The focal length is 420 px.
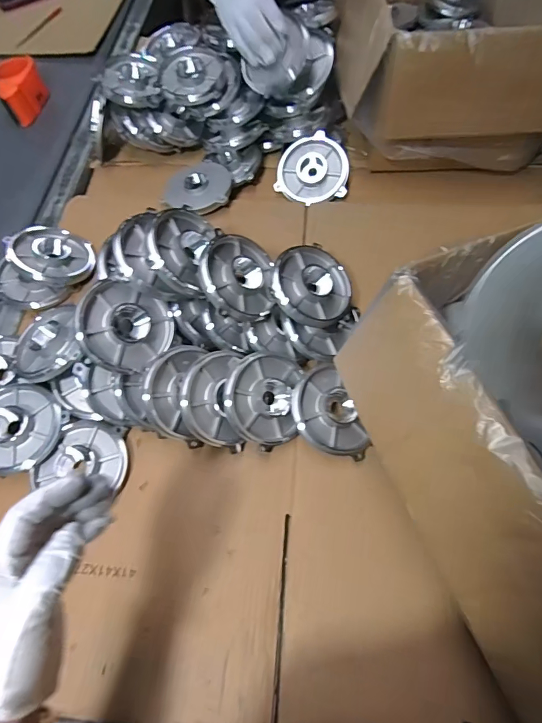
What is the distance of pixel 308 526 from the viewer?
0.48m

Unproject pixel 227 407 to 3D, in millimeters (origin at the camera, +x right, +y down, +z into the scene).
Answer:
(-50, 54, 489)

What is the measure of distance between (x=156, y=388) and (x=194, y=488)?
5.06 inches

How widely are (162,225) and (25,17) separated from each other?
1055 mm

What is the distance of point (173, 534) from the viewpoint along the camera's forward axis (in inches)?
18.94

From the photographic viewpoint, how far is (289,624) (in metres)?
0.44

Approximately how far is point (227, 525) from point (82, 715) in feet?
0.73

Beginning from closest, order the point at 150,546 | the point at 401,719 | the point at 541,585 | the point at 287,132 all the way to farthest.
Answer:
the point at 541,585 → the point at 401,719 → the point at 150,546 → the point at 287,132

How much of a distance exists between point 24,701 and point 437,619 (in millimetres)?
345

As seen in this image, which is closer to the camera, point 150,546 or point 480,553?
point 480,553

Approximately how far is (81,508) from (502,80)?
0.73 m

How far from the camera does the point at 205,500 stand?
1.633ft

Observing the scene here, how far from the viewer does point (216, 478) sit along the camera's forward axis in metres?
0.51

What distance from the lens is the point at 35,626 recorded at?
23.9 cm

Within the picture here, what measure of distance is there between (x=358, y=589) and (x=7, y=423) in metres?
0.46

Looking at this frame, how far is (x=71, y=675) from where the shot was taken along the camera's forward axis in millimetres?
424

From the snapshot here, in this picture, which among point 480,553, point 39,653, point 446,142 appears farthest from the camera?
point 446,142

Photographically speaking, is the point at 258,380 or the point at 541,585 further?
the point at 258,380

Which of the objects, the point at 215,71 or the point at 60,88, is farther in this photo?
the point at 60,88

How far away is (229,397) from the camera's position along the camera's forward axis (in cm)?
48.7

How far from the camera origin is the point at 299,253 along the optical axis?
566 millimetres

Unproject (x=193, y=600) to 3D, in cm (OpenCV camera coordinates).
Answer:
(-8.3, 25.6, 44.9)

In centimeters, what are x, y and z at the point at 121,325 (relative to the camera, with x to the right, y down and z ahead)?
(-17.3, -4.2, 48.8)
